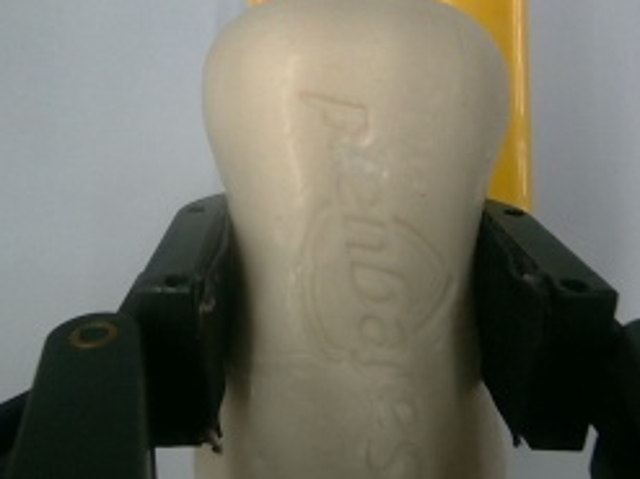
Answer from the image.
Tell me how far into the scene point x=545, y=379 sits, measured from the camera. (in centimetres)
About 6.9 centimetres.
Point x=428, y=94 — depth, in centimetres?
About 7.3 centimetres.
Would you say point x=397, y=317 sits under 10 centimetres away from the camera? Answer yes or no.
Yes.
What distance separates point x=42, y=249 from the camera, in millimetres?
About 208 millimetres.
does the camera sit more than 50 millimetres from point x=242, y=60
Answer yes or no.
Yes.
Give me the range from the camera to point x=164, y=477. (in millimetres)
About 212 millimetres.
